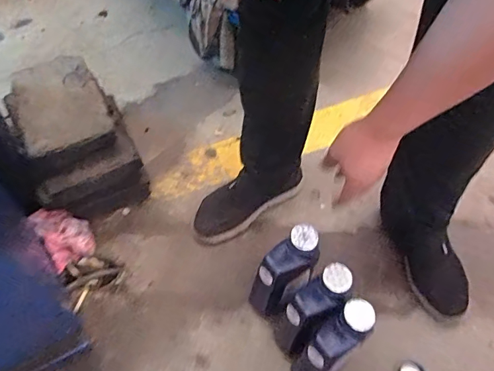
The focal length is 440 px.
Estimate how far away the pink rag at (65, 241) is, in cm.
92.6
